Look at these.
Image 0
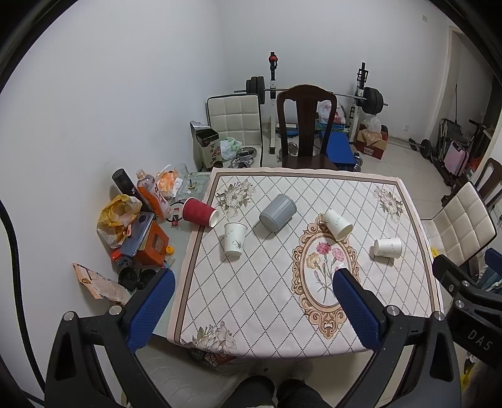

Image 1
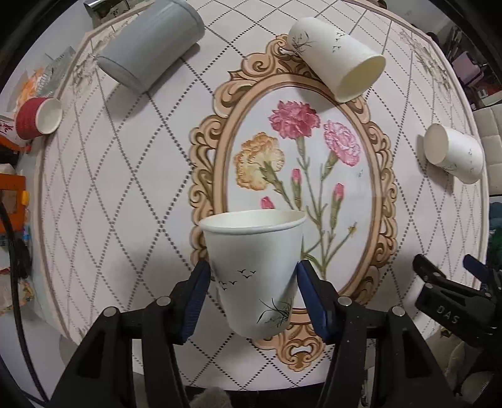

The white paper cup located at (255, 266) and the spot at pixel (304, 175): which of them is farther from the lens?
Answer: The spot at pixel (304, 175)
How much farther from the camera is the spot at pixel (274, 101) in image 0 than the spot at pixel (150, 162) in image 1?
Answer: 69.2 inches
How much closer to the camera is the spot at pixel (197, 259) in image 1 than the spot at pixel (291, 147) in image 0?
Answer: 71.4 inches
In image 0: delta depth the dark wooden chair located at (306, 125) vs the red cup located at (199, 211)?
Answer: 23.5 inches
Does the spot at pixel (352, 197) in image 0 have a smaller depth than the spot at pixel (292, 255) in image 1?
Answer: No
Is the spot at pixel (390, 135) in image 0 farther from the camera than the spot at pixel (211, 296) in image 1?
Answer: Yes
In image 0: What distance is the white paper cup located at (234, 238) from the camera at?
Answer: 22.1 inches
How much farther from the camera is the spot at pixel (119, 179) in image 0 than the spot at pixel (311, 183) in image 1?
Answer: 13.2 inches
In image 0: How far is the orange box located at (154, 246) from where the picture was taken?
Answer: 21.4 inches
